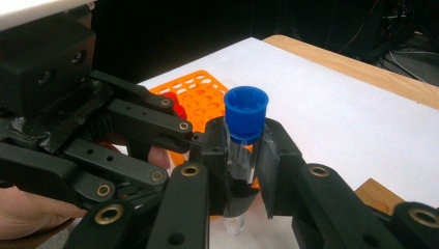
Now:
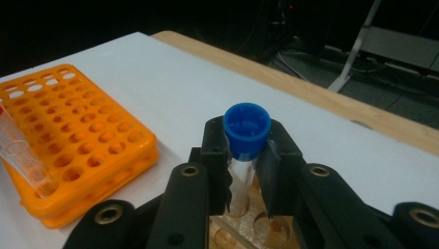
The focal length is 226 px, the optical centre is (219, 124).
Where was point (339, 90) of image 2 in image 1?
out of view
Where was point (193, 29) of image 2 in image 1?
[290, 29]
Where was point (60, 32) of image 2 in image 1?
[176, 37]
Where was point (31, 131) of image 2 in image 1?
hidden
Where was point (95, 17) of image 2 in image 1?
[203, 22]
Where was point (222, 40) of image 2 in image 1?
[321, 40]
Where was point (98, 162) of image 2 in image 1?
hidden
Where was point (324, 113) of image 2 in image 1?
out of view
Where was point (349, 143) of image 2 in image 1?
out of view
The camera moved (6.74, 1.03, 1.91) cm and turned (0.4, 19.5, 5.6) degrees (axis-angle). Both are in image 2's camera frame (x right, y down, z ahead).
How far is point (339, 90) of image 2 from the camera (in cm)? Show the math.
In image 1: out of view, so can't triangulate
Estimated depth ~ 150.8 cm
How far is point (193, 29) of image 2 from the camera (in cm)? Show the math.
In image 1: (290, 29)
Lens distortion: small
Corrected for the turn = (290, 29) rotated by (-0.4, -19.5, -5.6) degrees = (202, 32)
Parallax in x = 202 - 193 = 9 px, too small to triangulate
Estimated depth ~ 162.0 cm
